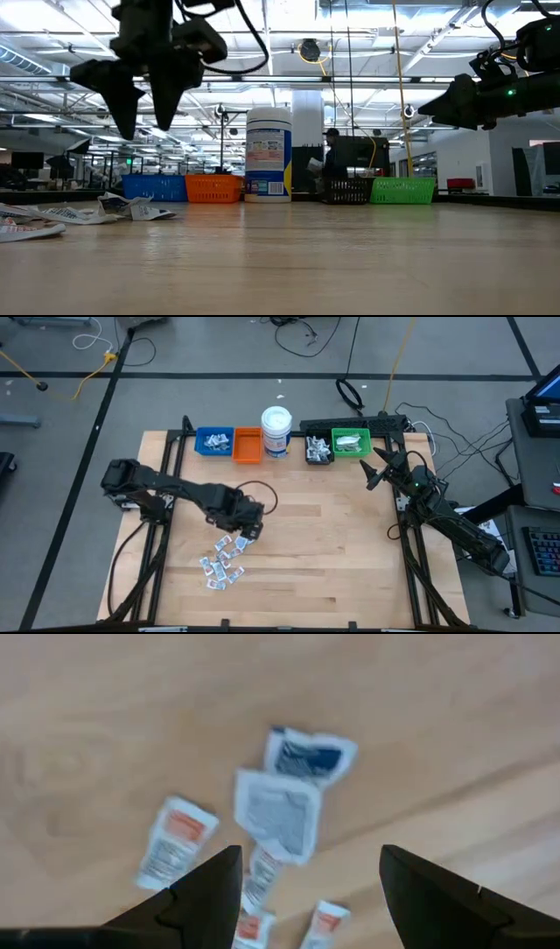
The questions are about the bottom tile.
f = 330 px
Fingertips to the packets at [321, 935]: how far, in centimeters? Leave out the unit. 14.6
